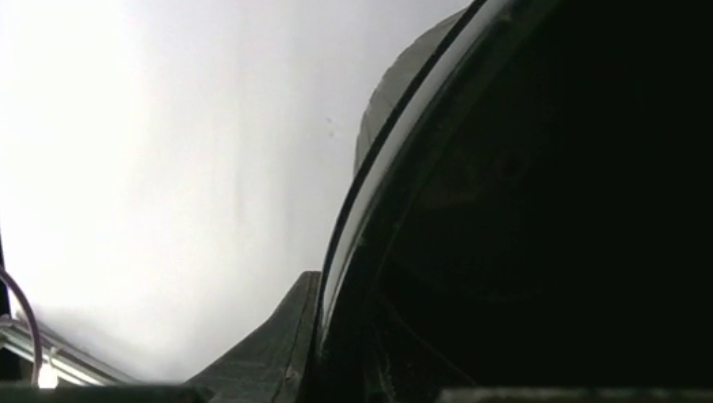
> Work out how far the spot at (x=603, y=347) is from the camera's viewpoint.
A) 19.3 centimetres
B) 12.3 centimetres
A
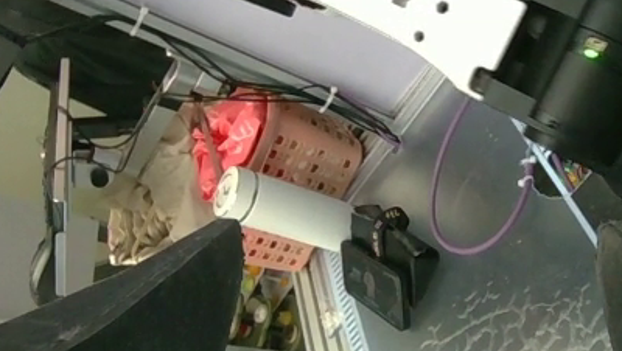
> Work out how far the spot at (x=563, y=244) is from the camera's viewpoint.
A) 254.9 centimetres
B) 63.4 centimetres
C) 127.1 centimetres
B
